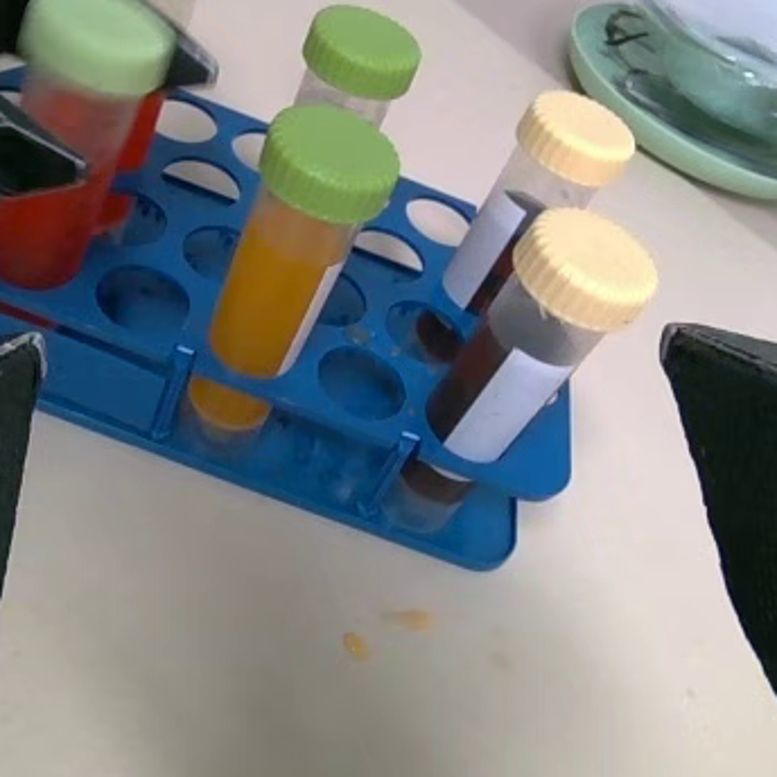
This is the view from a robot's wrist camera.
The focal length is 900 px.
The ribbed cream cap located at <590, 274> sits 21.5cm from the camera.
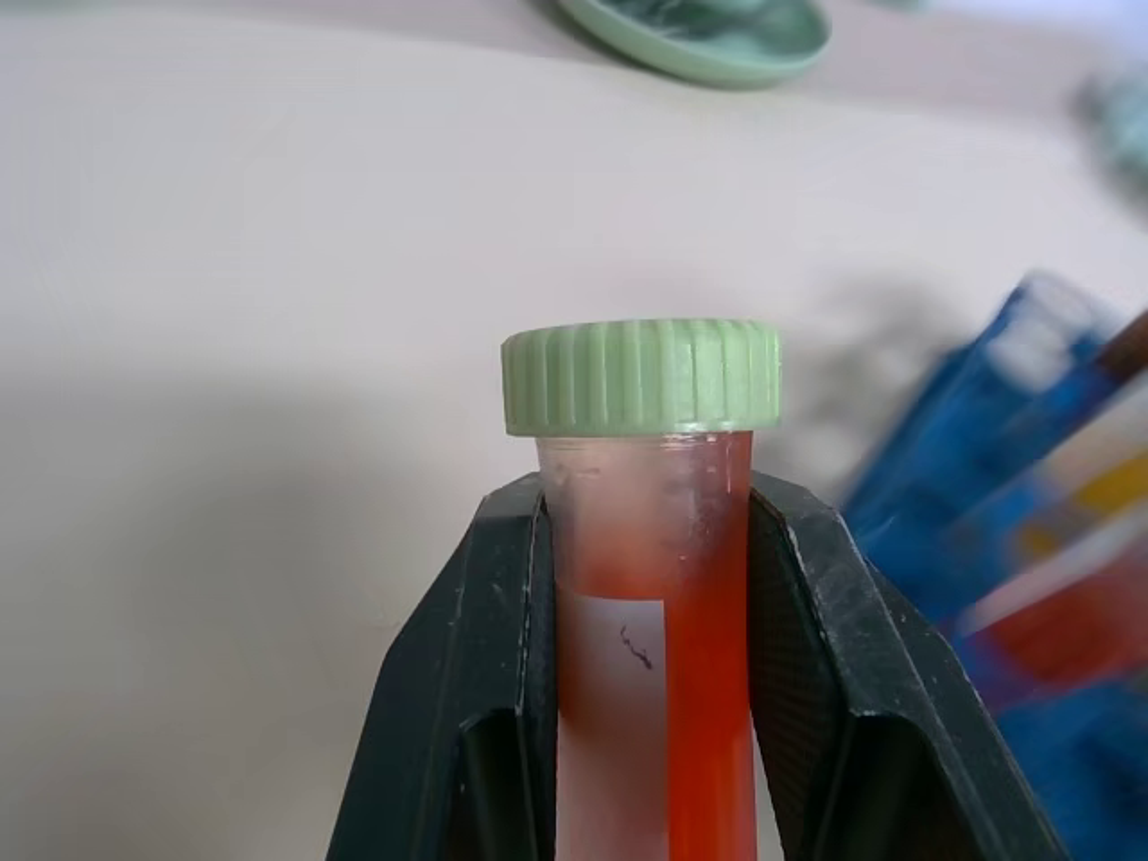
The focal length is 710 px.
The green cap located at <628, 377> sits 7.3cm from the camera.
